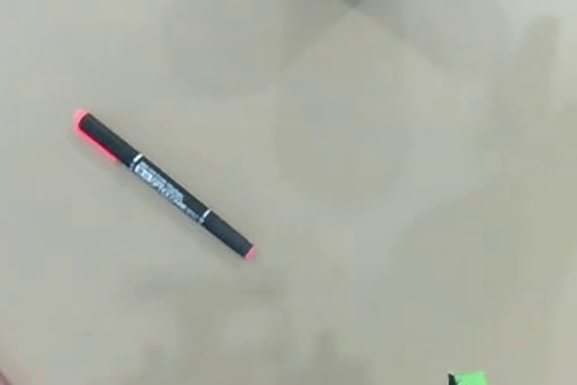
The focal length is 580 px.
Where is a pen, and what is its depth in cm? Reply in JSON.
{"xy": [90, 127], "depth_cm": 33.2}
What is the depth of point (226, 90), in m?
0.352
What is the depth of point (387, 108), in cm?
35.9
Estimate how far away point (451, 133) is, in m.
0.360
